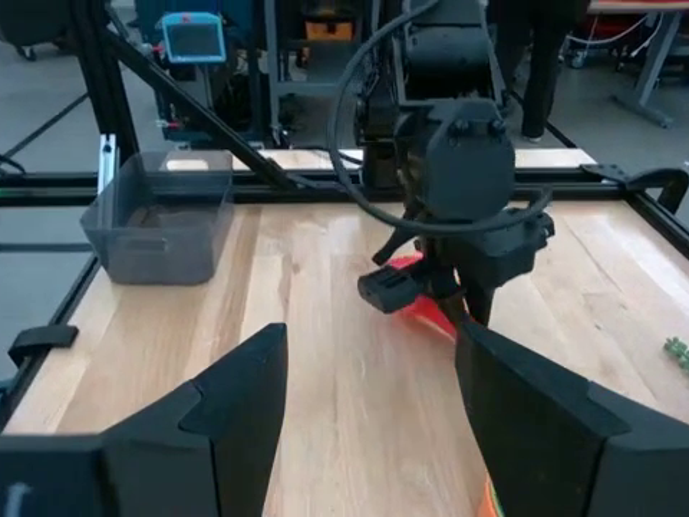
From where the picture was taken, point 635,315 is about 49 cm away.
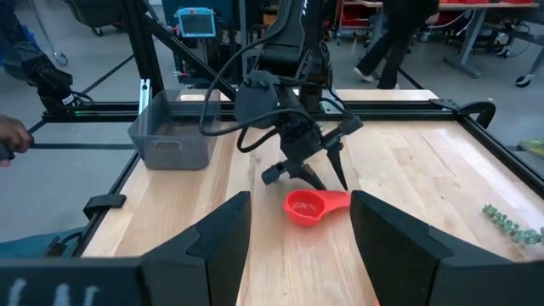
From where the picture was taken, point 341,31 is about 385 cm away.
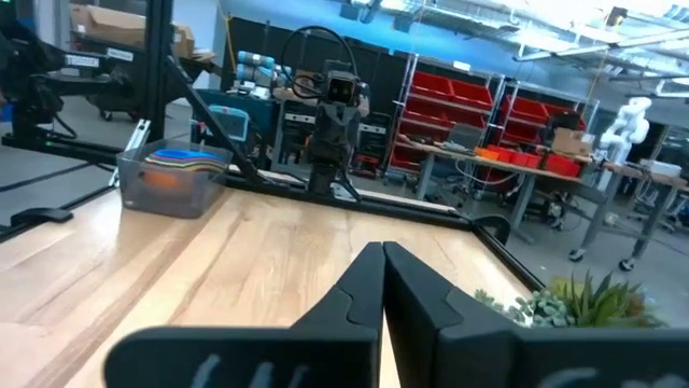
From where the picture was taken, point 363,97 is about 63 cm away.
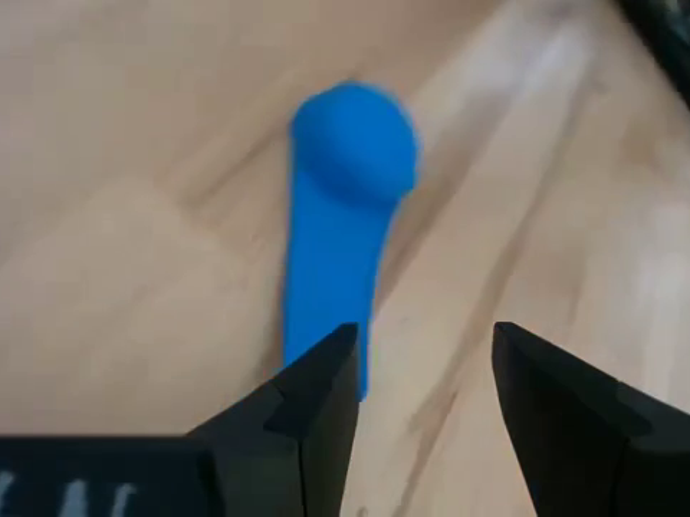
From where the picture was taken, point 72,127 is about 14 cm away.
